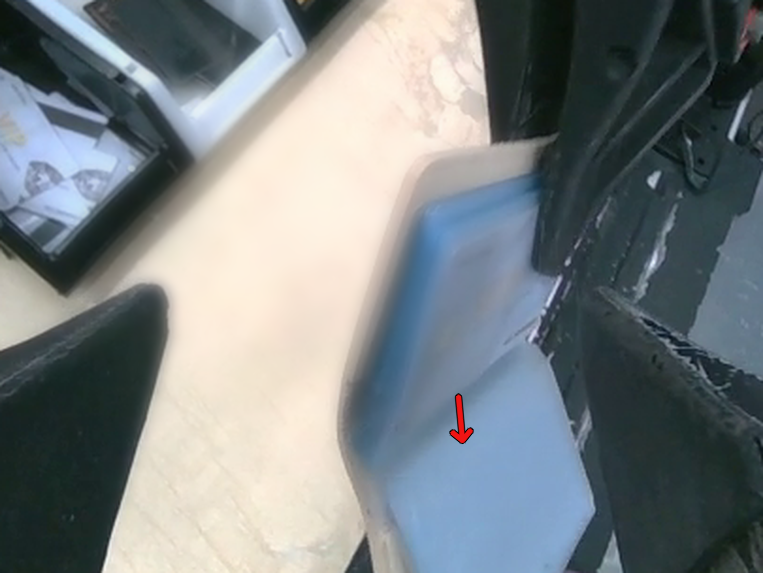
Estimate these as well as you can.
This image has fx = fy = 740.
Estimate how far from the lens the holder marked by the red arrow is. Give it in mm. 203 mm.
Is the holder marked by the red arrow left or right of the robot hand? Right.
